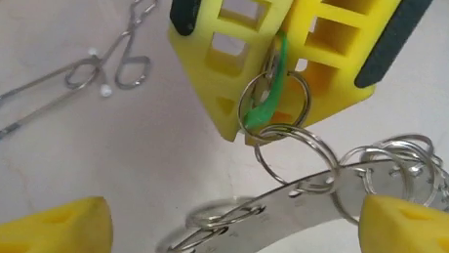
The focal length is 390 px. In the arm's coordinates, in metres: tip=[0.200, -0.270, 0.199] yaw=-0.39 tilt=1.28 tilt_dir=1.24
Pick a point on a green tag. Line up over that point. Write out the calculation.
Green tag: at (262, 113)
Going straight down, the gripper lands at: (243, 235)
Offset right in the image ≈ 0.011 m
Offset up in the image ≈ 0.016 m
Image right, in the arm's axes = (cos(yaw), sin(yaw)) = (cos(-0.39), sin(-0.39)) = (0.925, -0.380)
Image up, in the arm's axes = (-sin(yaw), cos(yaw)) = (0.380, 0.925)
Move = offset right · image right + offset up · image up = 0.011 · (0.925, -0.380) + 0.016 · (0.380, 0.925) = (0.016, 0.011) m
New position = tip + move = (0.200, -0.270) + (0.016, 0.011) = (0.216, -0.259) m
Length of the move = √(0.016² + 0.011²) = 0.019 m
Lined up before the move (within 0.02 m)? 0.019 < 0.02, so yes
